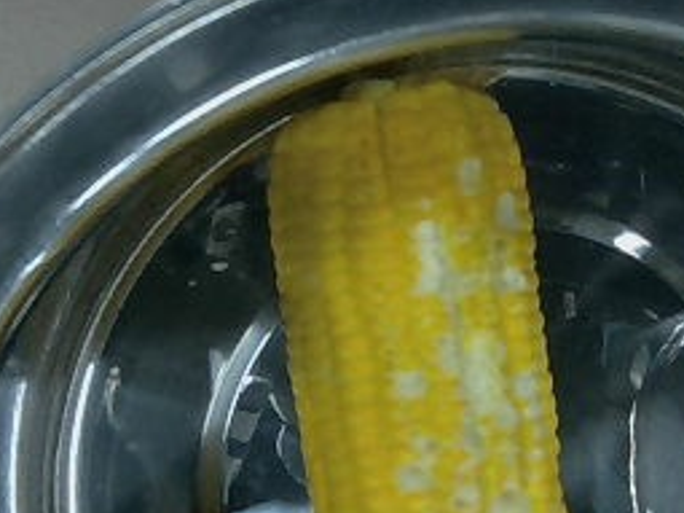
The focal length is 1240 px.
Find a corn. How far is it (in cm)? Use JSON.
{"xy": [401, 194], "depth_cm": 22.7}
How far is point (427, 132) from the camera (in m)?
0.226
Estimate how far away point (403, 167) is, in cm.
22.6
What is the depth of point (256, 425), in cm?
28.0
